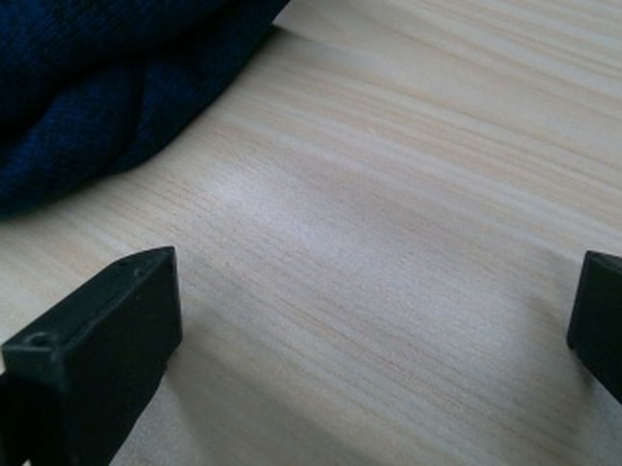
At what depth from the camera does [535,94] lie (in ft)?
0.433

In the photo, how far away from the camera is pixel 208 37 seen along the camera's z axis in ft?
0.426

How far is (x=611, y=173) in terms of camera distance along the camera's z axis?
0.117 m

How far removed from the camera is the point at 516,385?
93 millimetres

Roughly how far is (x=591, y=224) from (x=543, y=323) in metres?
0.033

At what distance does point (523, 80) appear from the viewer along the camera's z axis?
13.5 cm

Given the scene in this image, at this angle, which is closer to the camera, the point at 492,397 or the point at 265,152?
the point at 492,397

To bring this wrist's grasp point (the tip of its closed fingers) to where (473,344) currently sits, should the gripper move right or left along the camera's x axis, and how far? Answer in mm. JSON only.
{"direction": "right", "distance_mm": 24}

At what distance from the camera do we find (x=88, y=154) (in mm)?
115

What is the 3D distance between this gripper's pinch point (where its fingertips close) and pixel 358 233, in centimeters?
0.6

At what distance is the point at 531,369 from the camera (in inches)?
3.73

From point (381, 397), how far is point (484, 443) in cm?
2.4

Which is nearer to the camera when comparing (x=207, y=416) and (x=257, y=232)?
(x=207, y=416)

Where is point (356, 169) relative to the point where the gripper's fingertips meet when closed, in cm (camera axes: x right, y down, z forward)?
(-0.1, -2.5, 1.0)

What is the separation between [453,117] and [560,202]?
4.0 centimetres

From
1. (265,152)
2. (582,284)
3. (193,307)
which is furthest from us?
(265,152)

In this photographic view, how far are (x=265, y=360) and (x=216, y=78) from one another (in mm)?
88

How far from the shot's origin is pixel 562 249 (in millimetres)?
108

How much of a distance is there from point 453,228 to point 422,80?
0.180 feet

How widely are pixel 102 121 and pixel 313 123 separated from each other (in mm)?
59

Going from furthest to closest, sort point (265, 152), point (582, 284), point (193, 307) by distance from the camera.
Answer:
point (265, 152)
point (193, 307)
point (582, 284)

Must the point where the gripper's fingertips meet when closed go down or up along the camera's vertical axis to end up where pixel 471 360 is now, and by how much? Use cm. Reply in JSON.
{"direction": "down", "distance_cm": 2.3}

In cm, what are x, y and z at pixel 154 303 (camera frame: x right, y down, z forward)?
(-2.6, 1.2, 7.2)

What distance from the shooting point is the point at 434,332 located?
100 millimetres

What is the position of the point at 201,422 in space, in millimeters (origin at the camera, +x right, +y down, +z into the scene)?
(-24, 42, 94)

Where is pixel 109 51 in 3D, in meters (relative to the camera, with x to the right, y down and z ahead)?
(-0.052, -0.048, 0.112)
